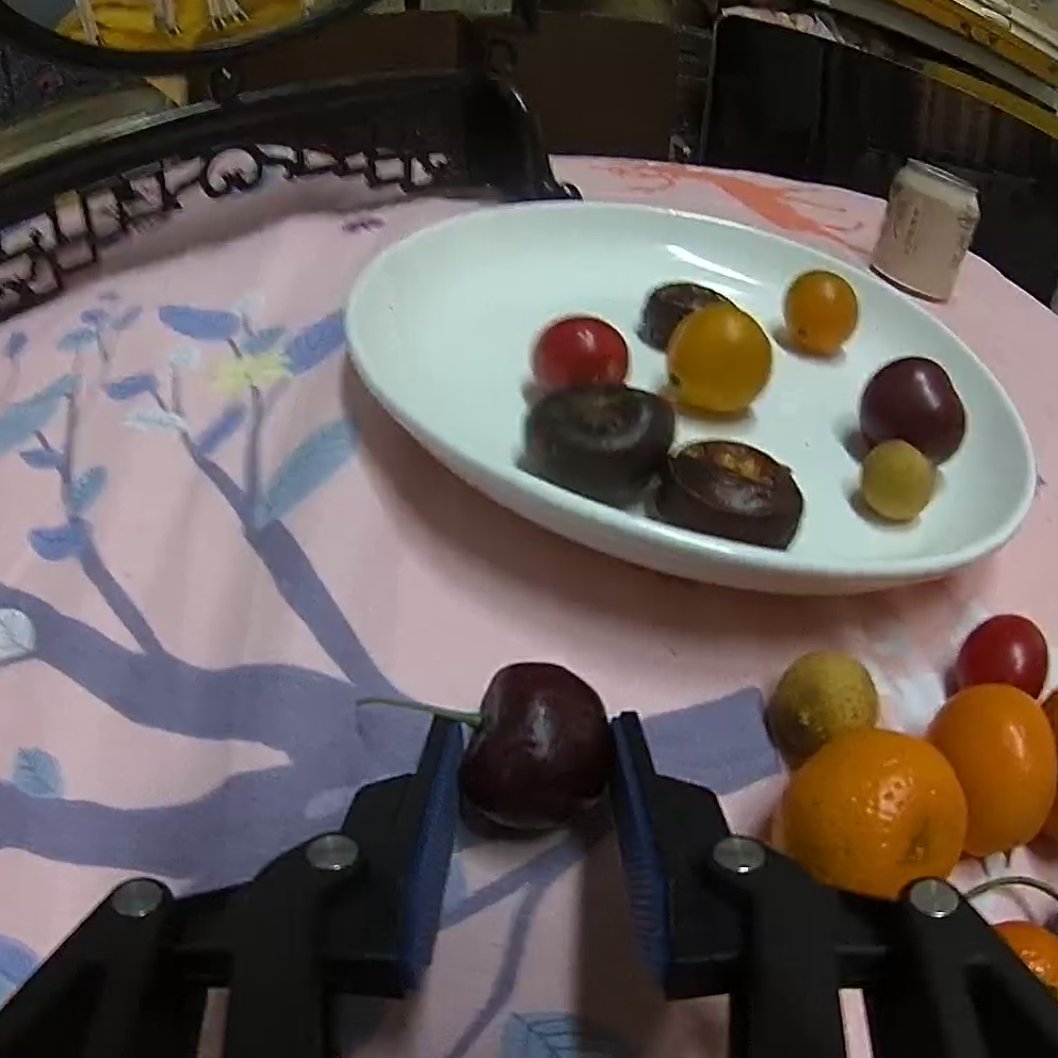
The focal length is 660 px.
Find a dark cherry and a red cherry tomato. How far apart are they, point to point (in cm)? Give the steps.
Dark cherry: pixel (540, 750), depth ≈ 11.0 cm
Red cherry tomato: pixel (582, 351), depth ≈ 19.3 cm
Offset in the image plane ≈ 9.8 cm
Depth offset = 19.3 - 11.0 = 8.3 cm
Total distance = √(offset in the image plane² + depth offset²) = √(9.8² + 8.3²) = 12.8 cm
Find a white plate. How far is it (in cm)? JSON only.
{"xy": [452, 307], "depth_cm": 24.5}
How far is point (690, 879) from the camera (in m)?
0.076
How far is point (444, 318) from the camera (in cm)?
24.0
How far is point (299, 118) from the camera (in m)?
0.295
